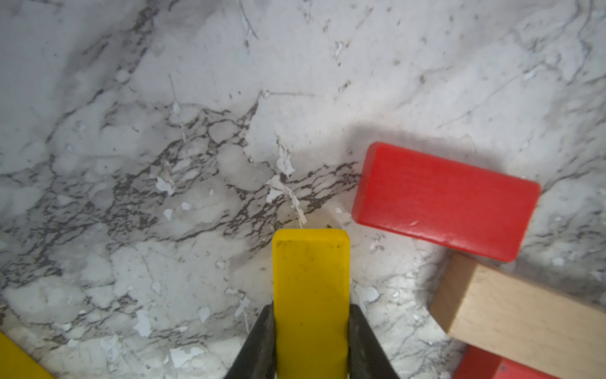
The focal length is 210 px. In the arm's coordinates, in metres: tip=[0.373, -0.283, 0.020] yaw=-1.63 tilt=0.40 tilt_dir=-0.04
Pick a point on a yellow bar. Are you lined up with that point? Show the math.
Yellow bar: at (311, 278)
Where the gripper would land: (306, 313)
Offset right in the image ≈ 0.002 m
Offset up in the image ≈ 0.020 m
Image right, in the arm's axes = (cos(yaw), sin(yaw)) = (cos(-1.63), sin(-1.63)) = (-0.059, -0.998)
Image up, in the arm's axes = (-sin(yaw), cos(yaw)) = (0.998, -0.059)
Move = offset right * image right + offset up * image up = 0.002 * (-0.059, -0.998) + 0.020 * (0.998, -0.059) = (0.020, -0.003) m
New position = tip + move = (0.373, -0.283) + (0.020, -0.003) = (0.393, -0.286) m
Distance to move = sqrt(0.020^2 + (-0.003)^2) = 0.02022 m
Lined up (within 0.02 m)? 0.02022 >= 0.02, so no
